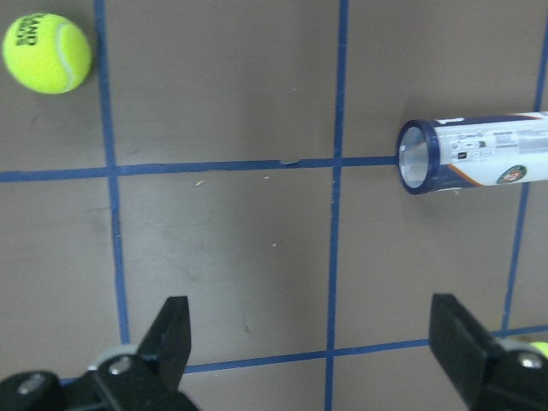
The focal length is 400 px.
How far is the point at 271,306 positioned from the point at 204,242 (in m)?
0.111

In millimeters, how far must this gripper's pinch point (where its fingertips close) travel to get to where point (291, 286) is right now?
316

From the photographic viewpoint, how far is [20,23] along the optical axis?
32.4 cm

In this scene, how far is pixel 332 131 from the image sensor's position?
43.7 centimetres

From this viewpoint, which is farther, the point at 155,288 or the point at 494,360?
the point at 155,288

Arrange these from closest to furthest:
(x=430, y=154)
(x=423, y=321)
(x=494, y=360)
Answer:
1. (x=494, y=360)
2. (x=430, y=154)
3. (x=423, y=321)

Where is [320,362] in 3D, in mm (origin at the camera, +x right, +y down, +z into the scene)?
(49, 198, 499)

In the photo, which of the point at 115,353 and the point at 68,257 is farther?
the point at 115,353

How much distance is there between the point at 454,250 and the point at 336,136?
0.209 m

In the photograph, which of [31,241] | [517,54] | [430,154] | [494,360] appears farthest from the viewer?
[517,54]

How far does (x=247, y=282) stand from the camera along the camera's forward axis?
46.0 cm

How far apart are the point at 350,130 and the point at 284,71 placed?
0.313ft

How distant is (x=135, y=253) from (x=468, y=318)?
377mm

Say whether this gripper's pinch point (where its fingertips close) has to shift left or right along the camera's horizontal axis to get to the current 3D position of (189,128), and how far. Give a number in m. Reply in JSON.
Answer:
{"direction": "left", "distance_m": 0.106}

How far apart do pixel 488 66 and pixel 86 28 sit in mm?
423

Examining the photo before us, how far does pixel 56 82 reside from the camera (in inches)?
13.42

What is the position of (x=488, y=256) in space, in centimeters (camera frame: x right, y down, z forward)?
(26.1, 6.6, 50.4)

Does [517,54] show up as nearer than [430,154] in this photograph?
No

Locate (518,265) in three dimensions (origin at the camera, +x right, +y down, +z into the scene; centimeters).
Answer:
(30.5, 7.9, 51.4)

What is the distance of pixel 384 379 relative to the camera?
52.1cm

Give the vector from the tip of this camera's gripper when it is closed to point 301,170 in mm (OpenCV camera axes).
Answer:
(11, -75, 282)

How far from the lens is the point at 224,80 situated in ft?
1.337

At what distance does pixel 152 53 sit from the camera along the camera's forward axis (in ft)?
1.285

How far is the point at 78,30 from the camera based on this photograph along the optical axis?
35.1cm

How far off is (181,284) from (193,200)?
3.83 inches

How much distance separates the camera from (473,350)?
111mm

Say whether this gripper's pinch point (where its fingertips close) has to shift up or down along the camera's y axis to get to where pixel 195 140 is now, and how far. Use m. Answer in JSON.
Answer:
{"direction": "up", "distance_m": 0.104}
